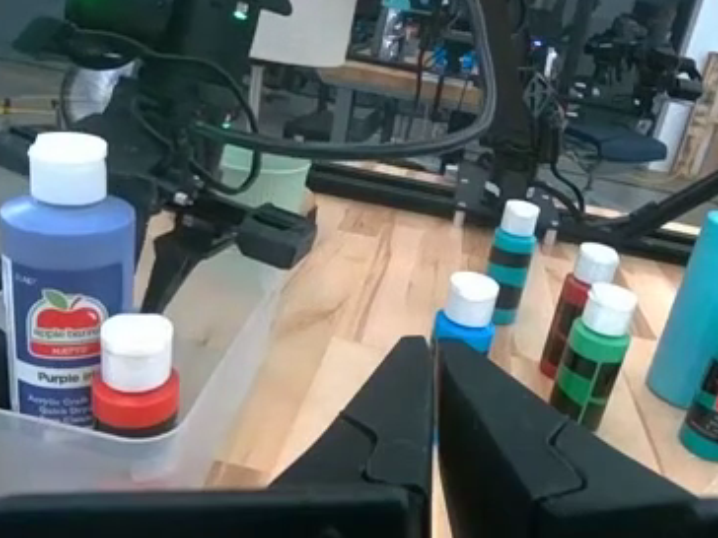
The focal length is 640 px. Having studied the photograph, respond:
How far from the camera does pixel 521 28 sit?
1.949ft

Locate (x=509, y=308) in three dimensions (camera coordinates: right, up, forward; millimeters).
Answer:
(124, -32, 519)

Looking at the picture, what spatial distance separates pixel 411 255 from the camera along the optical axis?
0.633 m

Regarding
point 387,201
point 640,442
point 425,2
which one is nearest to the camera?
point 640,442

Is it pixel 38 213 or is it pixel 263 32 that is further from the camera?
pixel 263 32

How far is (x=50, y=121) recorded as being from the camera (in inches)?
148.89

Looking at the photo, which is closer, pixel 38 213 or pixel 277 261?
pixel 38 213

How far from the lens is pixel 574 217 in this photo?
2.430ft

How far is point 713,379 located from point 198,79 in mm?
346

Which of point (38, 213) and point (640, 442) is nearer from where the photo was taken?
point (38, 213)

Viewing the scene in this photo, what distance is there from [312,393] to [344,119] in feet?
5.983

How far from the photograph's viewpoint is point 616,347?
1.182ft

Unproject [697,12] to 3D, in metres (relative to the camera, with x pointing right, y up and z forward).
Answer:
(2.429, 1.839, 4.401)

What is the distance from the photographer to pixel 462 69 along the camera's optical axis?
200.0cm

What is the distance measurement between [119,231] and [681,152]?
526.2 cm

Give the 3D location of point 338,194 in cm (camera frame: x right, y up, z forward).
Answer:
(-2.4, 9.1, 77.7)

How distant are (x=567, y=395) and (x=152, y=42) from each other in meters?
0.298

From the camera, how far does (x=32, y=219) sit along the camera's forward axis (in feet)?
0.779

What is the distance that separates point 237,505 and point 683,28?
532.3 centimetres

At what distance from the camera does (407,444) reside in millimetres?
68

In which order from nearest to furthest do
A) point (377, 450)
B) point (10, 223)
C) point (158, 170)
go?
1. point (377, 450)
2. point (10, 223)
3. point (158, 170)

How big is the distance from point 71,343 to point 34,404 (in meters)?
0.033

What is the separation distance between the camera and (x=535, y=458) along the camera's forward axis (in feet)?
0.211
